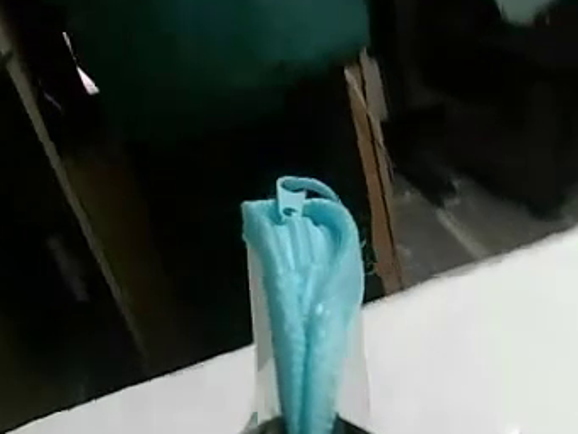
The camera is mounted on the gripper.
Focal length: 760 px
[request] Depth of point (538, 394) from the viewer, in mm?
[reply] 429 millimeters
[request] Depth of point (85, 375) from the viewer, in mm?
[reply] 1785 millimeters
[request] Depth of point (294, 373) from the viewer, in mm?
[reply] 135 millimeters
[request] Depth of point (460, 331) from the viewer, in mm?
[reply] 492 millimeters
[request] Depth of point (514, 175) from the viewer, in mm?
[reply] 2055 millimeters
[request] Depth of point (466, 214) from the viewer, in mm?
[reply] 2005 millimeters
